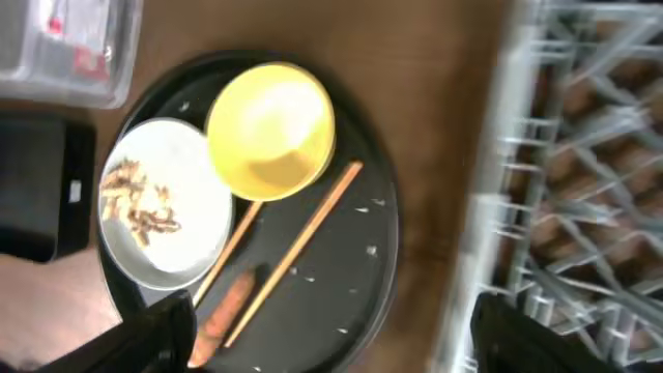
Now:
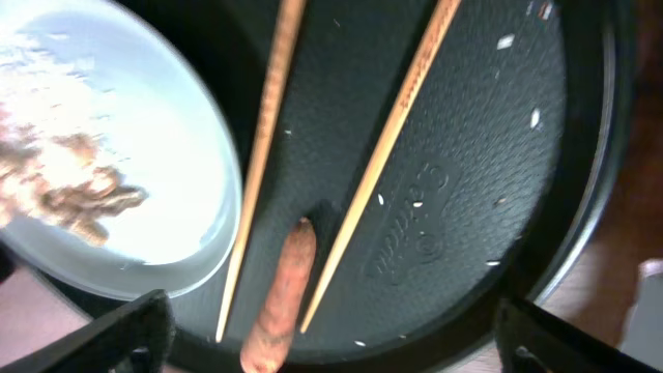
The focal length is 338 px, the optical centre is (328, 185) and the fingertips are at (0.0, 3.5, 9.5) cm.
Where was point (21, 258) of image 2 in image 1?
[98, 241]
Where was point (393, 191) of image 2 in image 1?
[301, 268]
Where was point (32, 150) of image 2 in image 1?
[140, 188]
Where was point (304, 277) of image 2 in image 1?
[239, 300]
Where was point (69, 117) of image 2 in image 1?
[166, 177]
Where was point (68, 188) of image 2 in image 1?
[146, 211]
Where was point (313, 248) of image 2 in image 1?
[251, 285]
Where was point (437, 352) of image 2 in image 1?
out of view
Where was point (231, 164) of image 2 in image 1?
[228, 225]
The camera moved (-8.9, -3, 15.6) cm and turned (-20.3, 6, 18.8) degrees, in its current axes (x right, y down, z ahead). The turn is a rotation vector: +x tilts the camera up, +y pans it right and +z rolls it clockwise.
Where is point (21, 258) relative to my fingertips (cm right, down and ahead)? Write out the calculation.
Same point in image 1: (98, 241)
Lens distortion: small
With the camera's turn undone = (98, 241) rotated by (20.3, -6, -18.8) degrees = (65, 203)
Disparity in y = 203 − 258 = -55 px
Pixels from centre = 203 − 185 = 18 px
Depth = (focal length × move down − pixels from centre × move ahead) ÷ disparity = (338 × (-3) − 18 × 15.6) ÷ (-55) = (-1014 − 280.8) ÷ (-55) = -1294.8 ÷ (-55) = 23.5 cm
Right of the camera ≈ -21.7 cm
Down from the camera ≈ 5.1 cm
From the fingertips = (right, down, depth) − fingertips = (-21.7, 5.1, 23.5) − (0.0, 3.5, 9.5) = (-21.7, 1.6, 14.0) cm
Would the fingertips close on that exact spot? no
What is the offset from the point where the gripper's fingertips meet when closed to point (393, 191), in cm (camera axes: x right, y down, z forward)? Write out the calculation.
Same point in image 1: (301, 268)
Lens distortion: small
With the camera's turn undone = (301, 268) rotated by (20.3, -6, -18.8) degrees = (275, 159)
Disparity in x = 275 − 393 = -118 px
Pixels from centre = 275 − 328 = -53 px
Depth = (focal length × move right − pixels from centre × move ahead) ÷ disparity = (338 × (-8.9) − (-53) × 15.6) ÷ (-118) = (-3008.2 − (-826.8)) ÷ (-118) = -2181.4 ÷ (-118) = 18.5 cm
Right of the camera = (x − centre x) × depth ÷ focal length = (393 − 328) × 18.5 ÷ 338 = 3.6 cm
Down from the camera = (y − centre y) × depth ÷ focal length = (191 − 185) × 18.5 ÷ 338 = 0.3 cm
From the fingertips = (right, down, depth) − fingertips = (3.6, 0.3, 18.5) − (0.0, 3.5, 9.5) = (3.6, -3.2, 9.0) cm
Would the fingertips close on that exact spot? no
